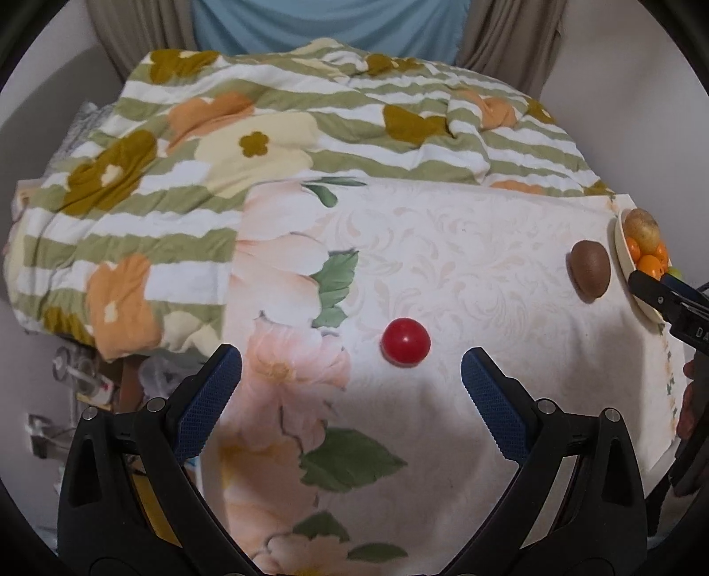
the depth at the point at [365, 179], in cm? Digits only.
27.4
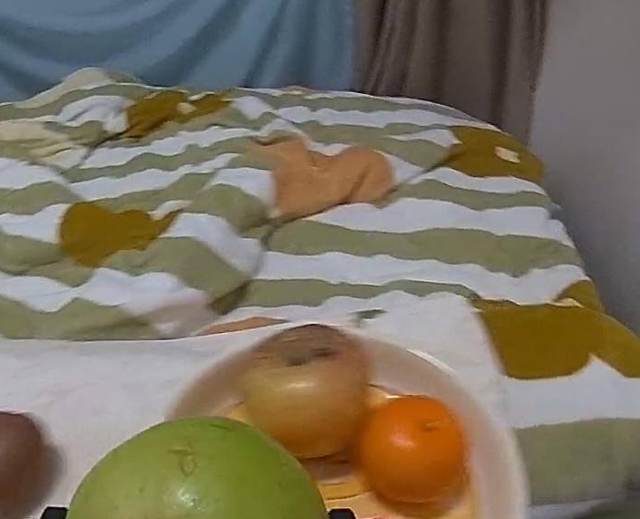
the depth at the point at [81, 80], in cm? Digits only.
120.6
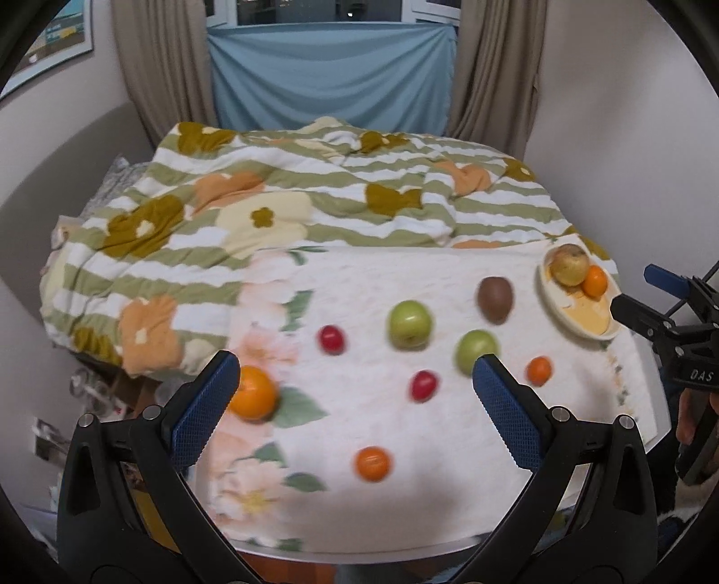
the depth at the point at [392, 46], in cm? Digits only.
104.9
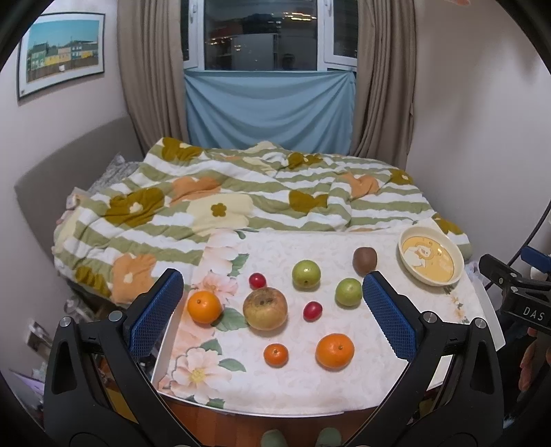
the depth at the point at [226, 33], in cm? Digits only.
114.8
